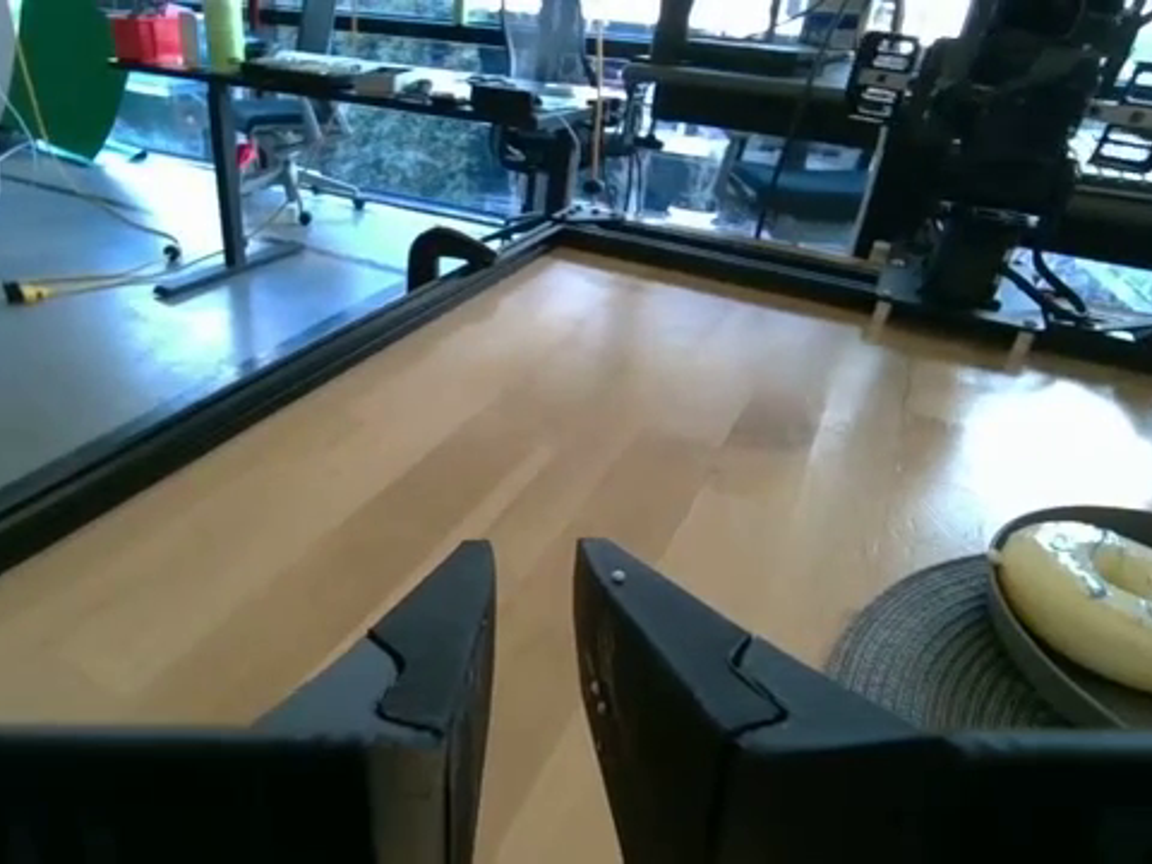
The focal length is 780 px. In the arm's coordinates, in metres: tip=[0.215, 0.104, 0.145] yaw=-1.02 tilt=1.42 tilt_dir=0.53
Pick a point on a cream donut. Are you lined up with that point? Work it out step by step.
Cream donut: pixel (1102, 596)
Spot straight below the gripper: below the image
Error right in the image ≈ 0.247 m
Error up in the image ≈ 0.146 m
Image right, in the arm's axes = (cos(yaw), sin(yaw)) = (cos(-1.02), sin(-1.02)) = (0.523, -0.852)
Image up, in the arm's axes = (-sin(yaw), cos(yaw)) = (0.852, 0.523)
Move = error right * image right + error up * image up = 0.247 * (0.523, -0.852) + 0.146 * (0.852, 0.523) = (0.254, -0.134) m
New position = tip + move = (0.215, 0.104) + (0.254, -0.134) = (0.469, -0.030) m
Length of the move = sqrt(0.254^2 + (-0.134)^2) = 0.287 m
Lined up (within 0.02 m)? 0.287 >= 0.02, so no
